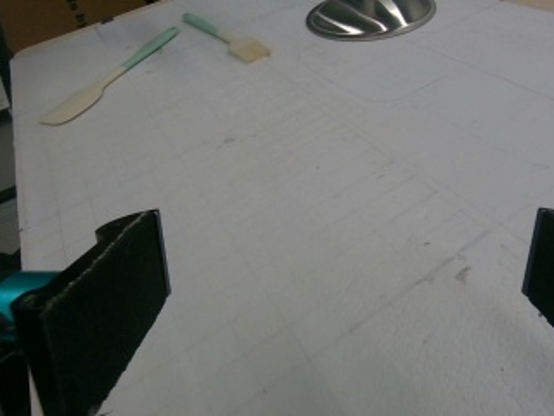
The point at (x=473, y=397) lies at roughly 0.145 m from the camera.
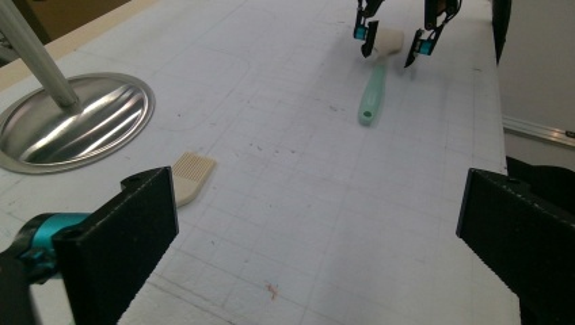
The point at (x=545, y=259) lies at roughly 0.066 m from the camera.
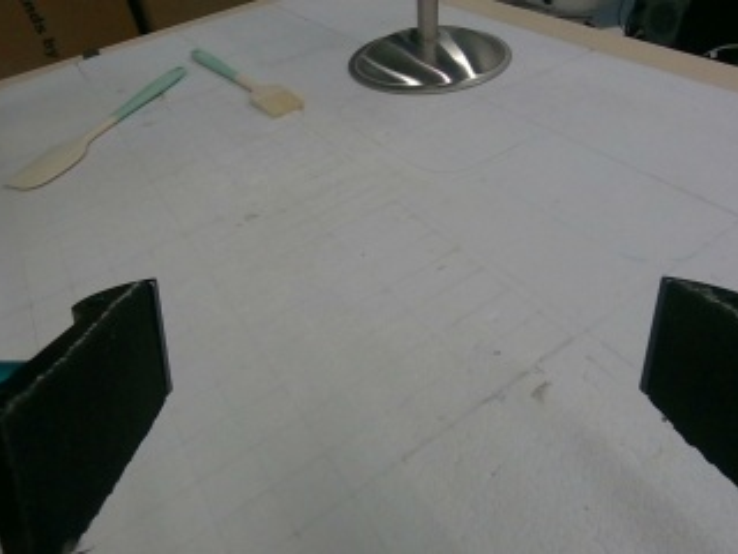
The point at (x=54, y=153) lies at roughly 0.402 m from the camera.
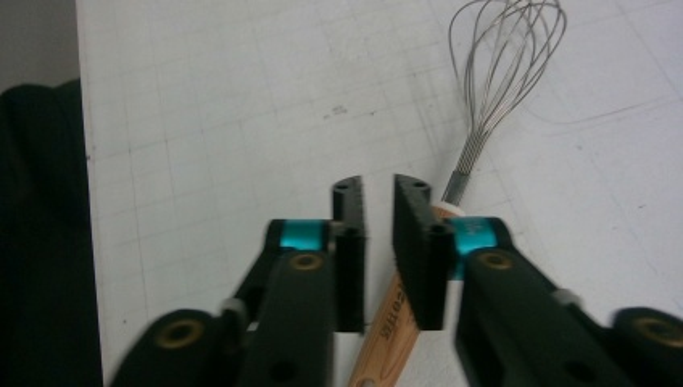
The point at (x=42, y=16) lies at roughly 1.011 m from the camera.
